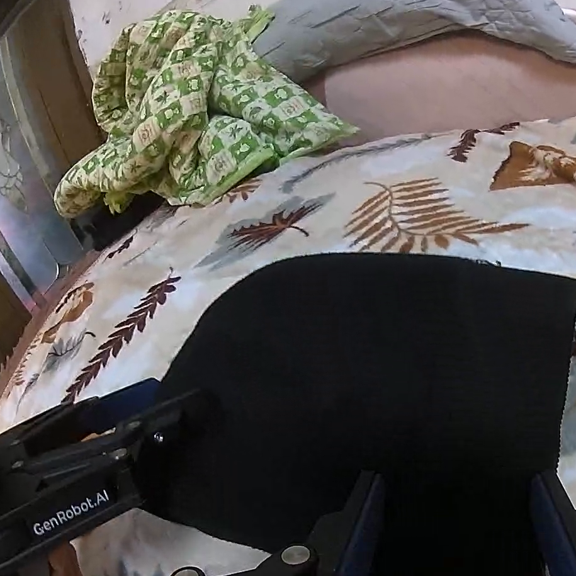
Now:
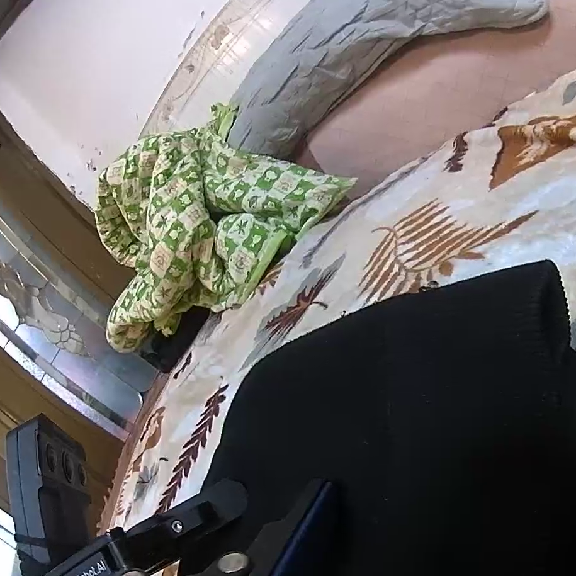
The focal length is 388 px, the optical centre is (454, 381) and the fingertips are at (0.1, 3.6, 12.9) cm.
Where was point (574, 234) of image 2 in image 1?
[558, 255]
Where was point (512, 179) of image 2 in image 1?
[512, 189]
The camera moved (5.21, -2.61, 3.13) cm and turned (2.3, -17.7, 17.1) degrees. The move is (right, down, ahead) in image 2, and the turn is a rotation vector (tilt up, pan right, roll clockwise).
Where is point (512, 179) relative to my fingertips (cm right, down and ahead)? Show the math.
In image 1: (512, 189)
Lens distortion: too large to triangulate
Depth by eye ~ 28.3 cm
Right of the camera ~ 4.8 cm
Down from the camera ~ -16.5 cm
Offset = (right, down, depth) - fingertips = (4.8, -16.5, 28.3) - (0.1, 3.6, 12.9) = (4.7, -20.1, 15.4) cm
Is that point where the fingertips would close? no
